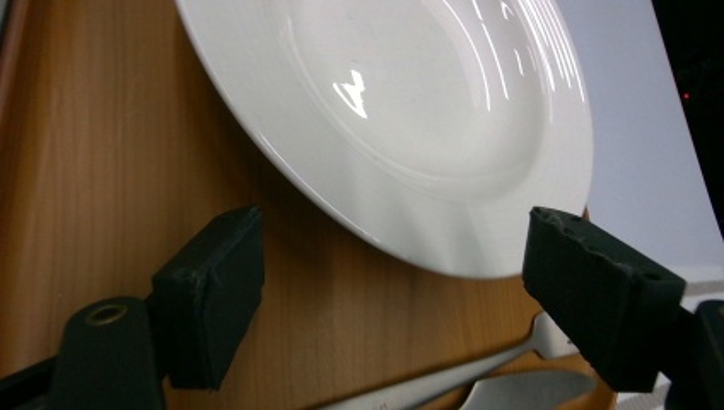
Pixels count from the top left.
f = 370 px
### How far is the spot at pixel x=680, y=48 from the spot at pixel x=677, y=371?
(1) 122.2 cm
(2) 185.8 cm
1

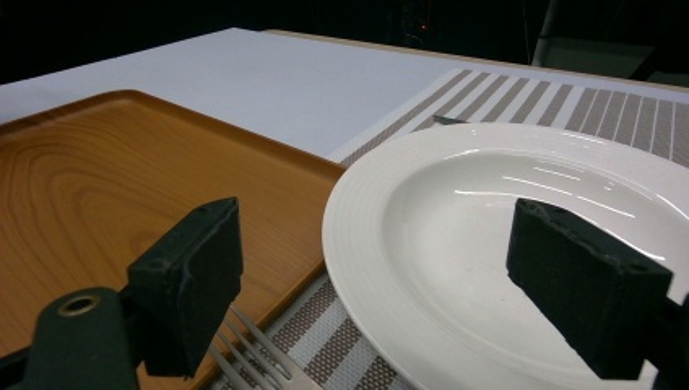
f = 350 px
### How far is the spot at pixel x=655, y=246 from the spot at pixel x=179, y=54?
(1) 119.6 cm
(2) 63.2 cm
2

